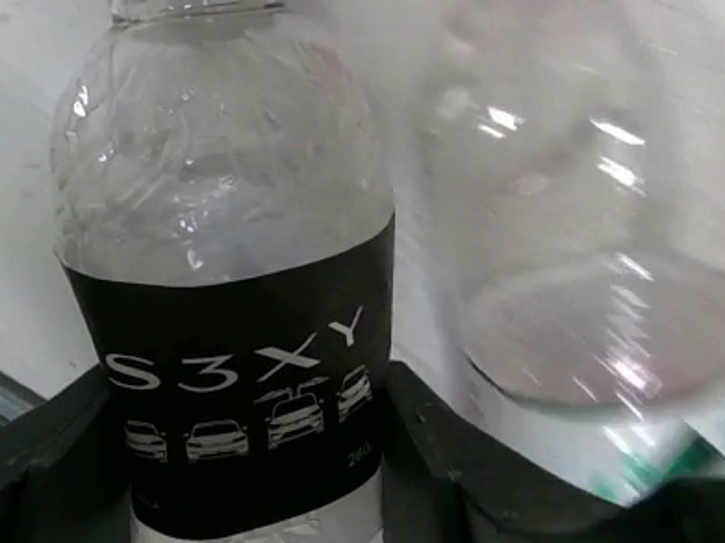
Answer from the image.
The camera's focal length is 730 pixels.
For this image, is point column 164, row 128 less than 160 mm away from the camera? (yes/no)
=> yes
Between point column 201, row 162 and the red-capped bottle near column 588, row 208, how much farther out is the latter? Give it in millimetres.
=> 90 mm
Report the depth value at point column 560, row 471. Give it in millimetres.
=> 155 mm
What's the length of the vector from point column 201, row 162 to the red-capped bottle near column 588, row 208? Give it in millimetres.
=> 118 mm
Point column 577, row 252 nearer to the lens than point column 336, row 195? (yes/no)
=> no
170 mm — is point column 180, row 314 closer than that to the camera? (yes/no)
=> yes
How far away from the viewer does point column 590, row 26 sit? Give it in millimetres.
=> 163 mm
